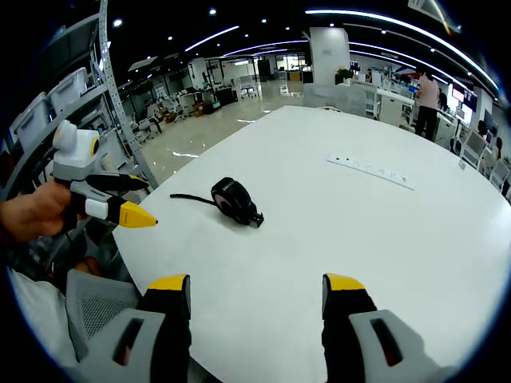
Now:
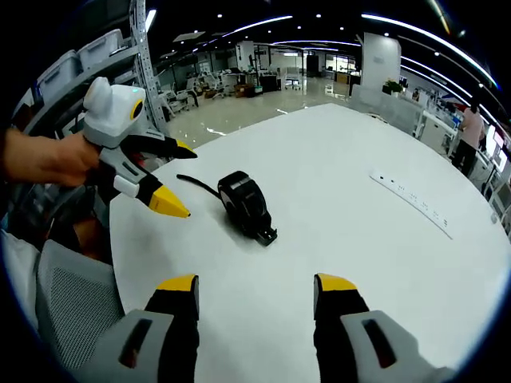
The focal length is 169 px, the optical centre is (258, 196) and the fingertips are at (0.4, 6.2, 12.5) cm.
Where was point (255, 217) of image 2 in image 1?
[245, 208]
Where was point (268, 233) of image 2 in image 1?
[256, 218]
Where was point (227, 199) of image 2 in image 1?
[222, 199]
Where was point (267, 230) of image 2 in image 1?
[255, 216]
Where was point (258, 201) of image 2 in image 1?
[244, 195]
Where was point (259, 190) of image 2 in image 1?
[243, 187]
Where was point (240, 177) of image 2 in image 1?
[228, 181]
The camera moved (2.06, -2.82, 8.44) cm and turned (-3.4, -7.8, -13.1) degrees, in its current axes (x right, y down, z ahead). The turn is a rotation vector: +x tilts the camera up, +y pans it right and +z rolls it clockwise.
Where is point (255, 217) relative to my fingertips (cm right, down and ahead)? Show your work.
Same point in image 1: (245, 208)
Lens distortion: small
With the camera's turn undone = (245, 208) rotated by (3.4, 7.8, 13.1) degrees = (267, 197)
Parallax in y = 197 - 217 = -20 px
Pixels from centre = 197 - 196 = 1 px
Depth = (focal length * move down - pixels from centre * move ahead) / parallax = (169 * (-2.82) - 1 * 8.44) / (-20) = (-476.58 - 8.44) / (-20) = -485.02 / (-20) = 24.3 cm
Right of the camera = (x - centre x) * depth / focal length = (255 - 258) * 24.3 / 169 = -0.4 cm
Down from the camera = (y - centre y) * depth / focal length = (217 - 196) * 24.3 / 169 = 3.0 cm
Offset = (right, down, depth) - fingertips = (-0.4, 3.0, 24.3) - (0.4, 6.2, 12.5) = (-0.8, -3.2, 11.8) cm
If I closed now, would that point be between the fingertips? no
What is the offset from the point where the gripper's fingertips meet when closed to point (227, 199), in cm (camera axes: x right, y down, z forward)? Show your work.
Same point in image 1: (222, 199)
Lens distortion: too large to triangulate
Depth by eye ≈ 24.2 cm
Right of the camera = (x - centre x) * depth / focal length = (227 - 258) * 24.2 / 169 = -4.4 cm
Down from the camera = (y - centre y) * depth / focal length = (199 - 196) * 24.2 / 169 = 0.4 cm
Offset = (right, down, depth) - fingertips = (-4.4, 0.4, 24.2) - (0.4, 6.2, 12.5) = (-4.8, -5.8, 11.7) cm
If I closed now, would that point be between the fingertips? no
